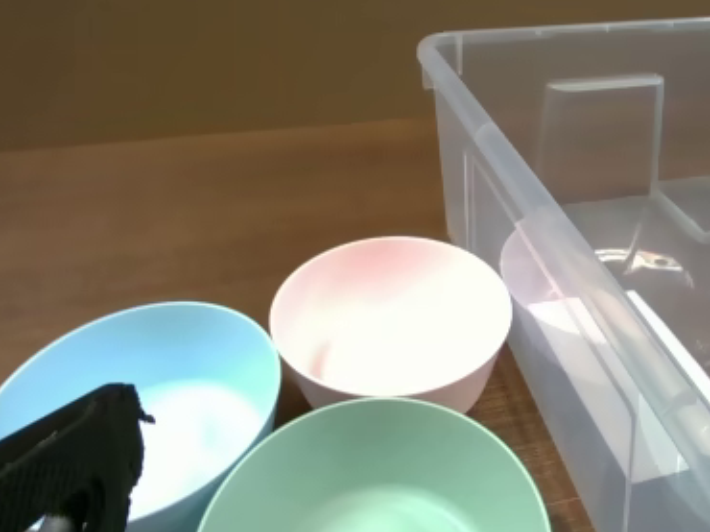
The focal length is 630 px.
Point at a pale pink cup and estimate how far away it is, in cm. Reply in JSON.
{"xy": [390, 317], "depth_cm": 35.8}
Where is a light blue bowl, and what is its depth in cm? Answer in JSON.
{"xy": [185, 348], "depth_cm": 31.3}
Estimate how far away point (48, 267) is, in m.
0.412
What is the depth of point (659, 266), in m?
0.414
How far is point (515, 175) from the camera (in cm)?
25.2
